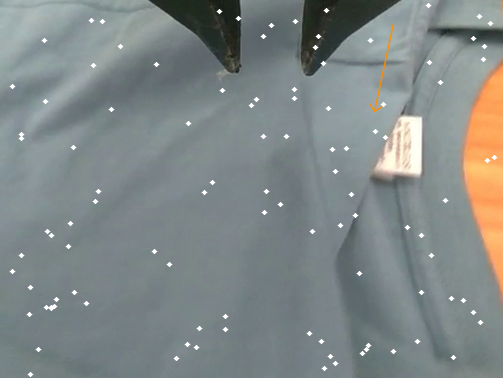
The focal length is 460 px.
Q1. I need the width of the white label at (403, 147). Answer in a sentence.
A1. My estimate is 1.5 cm.

